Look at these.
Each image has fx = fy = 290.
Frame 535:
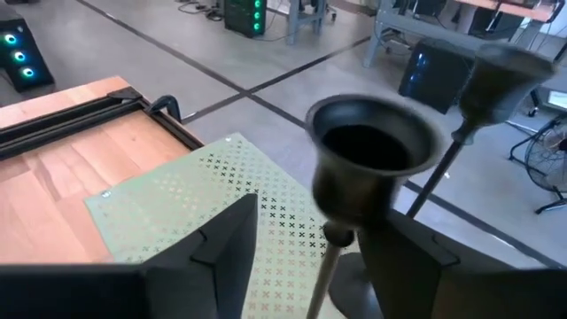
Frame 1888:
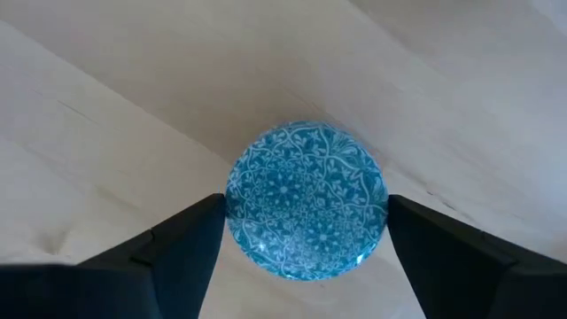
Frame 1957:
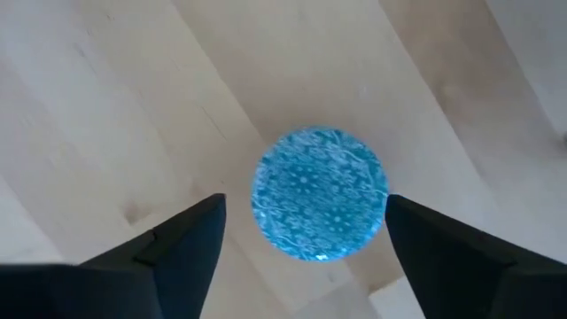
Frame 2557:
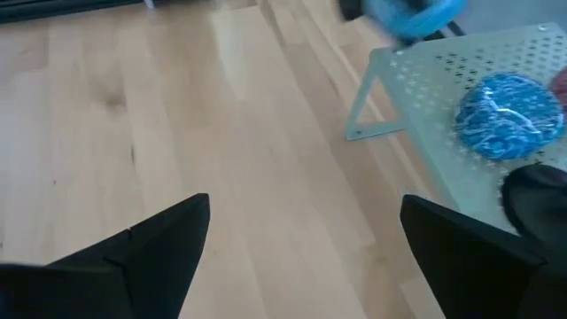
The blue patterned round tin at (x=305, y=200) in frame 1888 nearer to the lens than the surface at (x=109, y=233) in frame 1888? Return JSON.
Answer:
{"estimate": true}
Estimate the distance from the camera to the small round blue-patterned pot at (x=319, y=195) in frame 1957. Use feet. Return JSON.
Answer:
{"estimate_ft": 0.4}
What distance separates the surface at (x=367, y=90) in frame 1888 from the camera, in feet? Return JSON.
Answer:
{"estimate_ft": 0.4}
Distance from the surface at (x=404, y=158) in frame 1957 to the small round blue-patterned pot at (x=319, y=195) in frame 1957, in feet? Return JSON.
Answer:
{"estimate_ft": 0.2}
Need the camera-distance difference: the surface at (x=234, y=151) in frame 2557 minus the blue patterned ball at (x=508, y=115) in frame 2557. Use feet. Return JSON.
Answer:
{"estimate_ft": 0.5}
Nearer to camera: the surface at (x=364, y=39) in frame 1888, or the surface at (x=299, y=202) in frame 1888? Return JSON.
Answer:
{"estimate": "surface at (x=299, y=202) in frame 1888"}
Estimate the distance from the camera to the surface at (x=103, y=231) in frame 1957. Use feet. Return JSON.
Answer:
{"estimate_ft": 0.6}
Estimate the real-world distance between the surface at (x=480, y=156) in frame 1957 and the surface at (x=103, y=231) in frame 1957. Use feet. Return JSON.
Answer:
{"estimate_ft": 0.7}
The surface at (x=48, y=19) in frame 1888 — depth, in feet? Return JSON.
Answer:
{"estimate_ft": 0.4}
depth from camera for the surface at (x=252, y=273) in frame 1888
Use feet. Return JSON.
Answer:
{"estimate_ft": 0.5}
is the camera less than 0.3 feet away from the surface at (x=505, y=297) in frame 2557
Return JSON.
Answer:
{"estimate": true}
